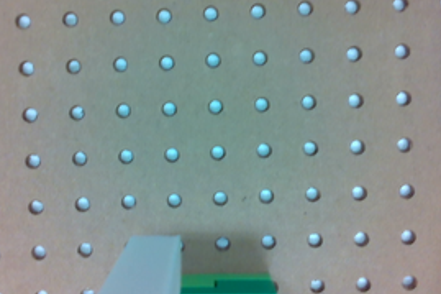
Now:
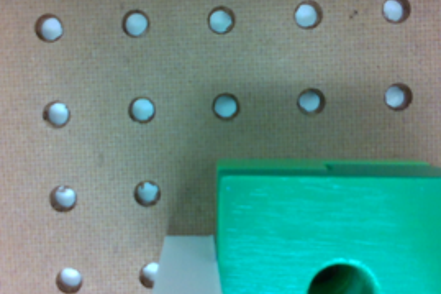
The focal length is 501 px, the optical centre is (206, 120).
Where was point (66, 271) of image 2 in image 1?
out of view
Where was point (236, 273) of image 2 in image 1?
out of view
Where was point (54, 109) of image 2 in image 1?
[84, 246]
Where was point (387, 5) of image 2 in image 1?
[263, 193]
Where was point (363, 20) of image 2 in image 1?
[249, 202]
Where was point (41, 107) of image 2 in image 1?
[77, 246]
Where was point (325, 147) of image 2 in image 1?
[230, 268]
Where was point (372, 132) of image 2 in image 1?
[255, 261]
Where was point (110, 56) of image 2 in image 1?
[115, 219]
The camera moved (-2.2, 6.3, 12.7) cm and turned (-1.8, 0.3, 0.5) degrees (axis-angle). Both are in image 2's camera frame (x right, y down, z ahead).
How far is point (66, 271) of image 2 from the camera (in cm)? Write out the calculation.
Same point in image 1: out of view, so can't triangulate
Depth ≈ 14.9 cm
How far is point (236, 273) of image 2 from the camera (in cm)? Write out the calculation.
Same point in image 1: out of view, so can't triangulate
Depth ≈ 11.4 cm
